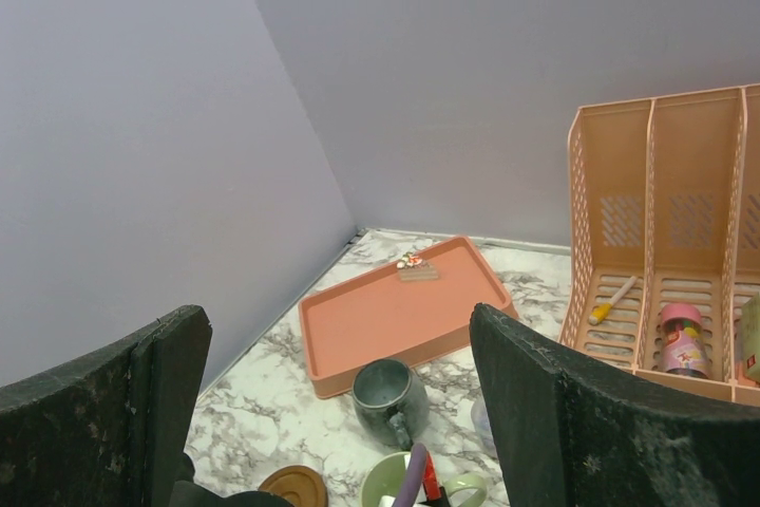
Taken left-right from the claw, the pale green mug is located 3.8 cm right.
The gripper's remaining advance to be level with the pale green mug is 5.0 cm.
